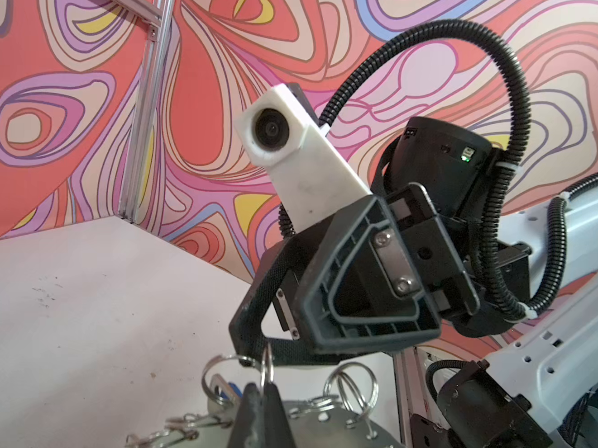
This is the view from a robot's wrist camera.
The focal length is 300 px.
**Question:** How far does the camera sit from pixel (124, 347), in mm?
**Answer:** ~378 mm

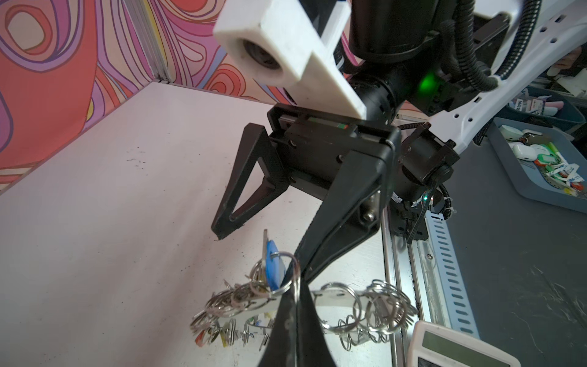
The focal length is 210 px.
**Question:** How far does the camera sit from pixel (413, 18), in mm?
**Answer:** ~129 mm

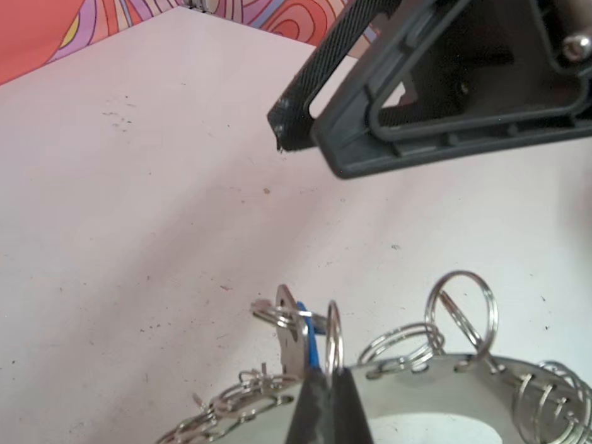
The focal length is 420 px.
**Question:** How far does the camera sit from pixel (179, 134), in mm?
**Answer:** ~488 mm

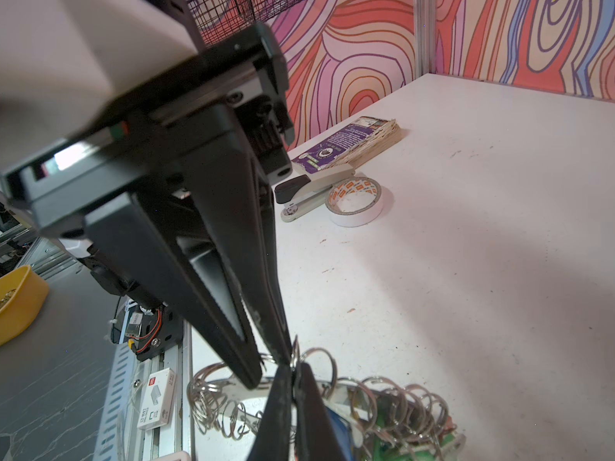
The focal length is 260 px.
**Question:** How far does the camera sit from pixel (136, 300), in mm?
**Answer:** ~382 mm

